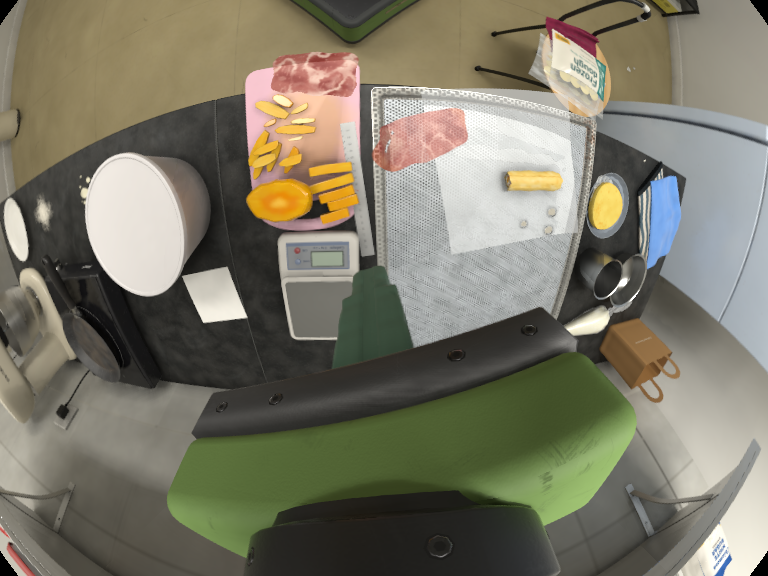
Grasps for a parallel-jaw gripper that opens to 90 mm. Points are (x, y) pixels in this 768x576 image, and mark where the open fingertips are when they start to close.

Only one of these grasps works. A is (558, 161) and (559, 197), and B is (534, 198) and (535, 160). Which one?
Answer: B

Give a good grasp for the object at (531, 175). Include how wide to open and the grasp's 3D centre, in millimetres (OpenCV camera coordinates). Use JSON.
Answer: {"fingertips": [[531, 194], [532, 163]], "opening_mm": 53, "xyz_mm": [245, -180, 396]}

